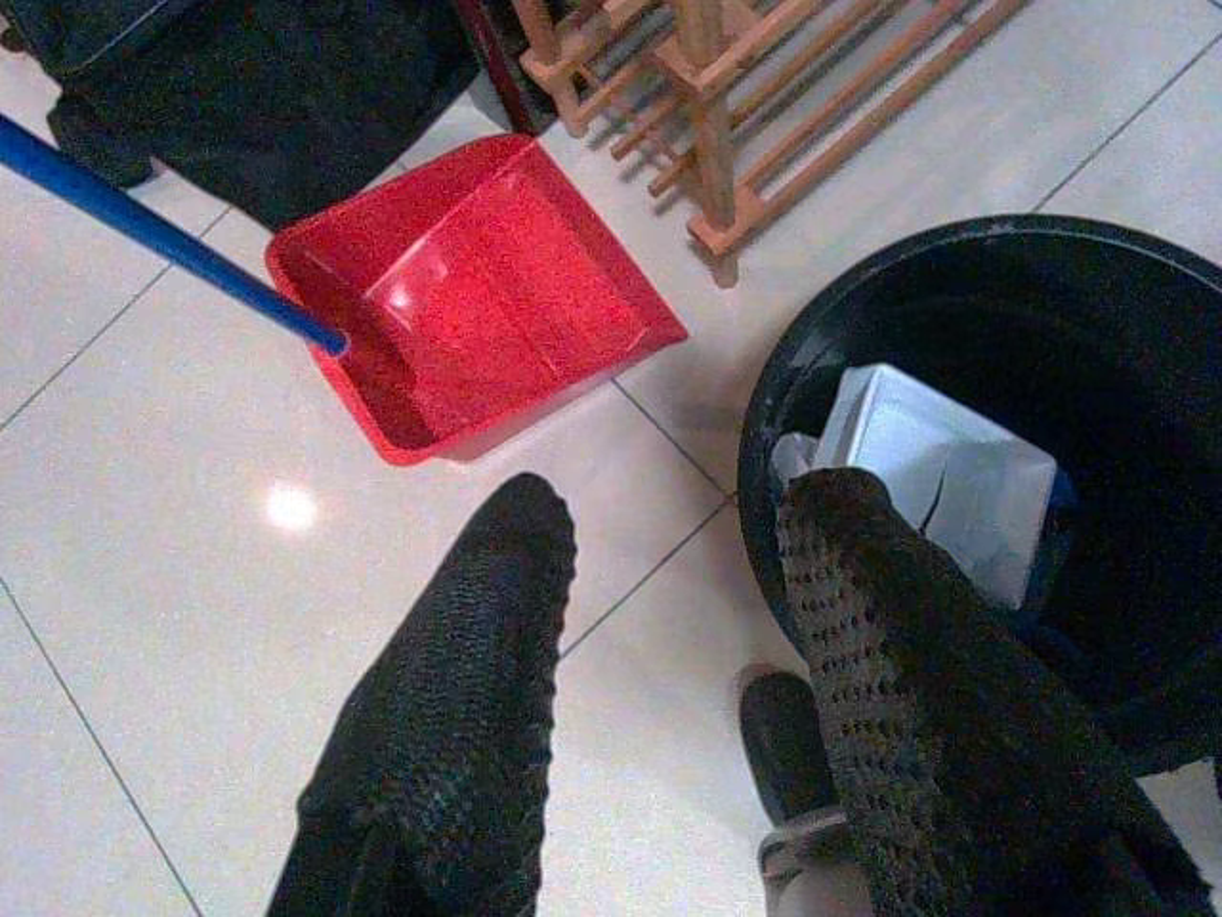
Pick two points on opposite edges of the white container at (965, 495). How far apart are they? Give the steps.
Actual size ≈ 15.3 cm
Endpoints: (831, 417), (1039, 538)
Size in pixels = √((1039 - 831)² + (538 - 417)²) = 241 px
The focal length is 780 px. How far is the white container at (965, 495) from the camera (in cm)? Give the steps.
Depth = focal length · actual size / size in pixels = 780 · 15.3 / 241 = 49.5 cm
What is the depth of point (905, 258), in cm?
41.4
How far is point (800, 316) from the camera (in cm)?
43.1
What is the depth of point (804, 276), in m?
0.68
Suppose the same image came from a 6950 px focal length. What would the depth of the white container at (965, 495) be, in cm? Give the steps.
Depth = focal length · actual size / size in pixels = 6950 · 15.3 / 241 = 441.2 cm
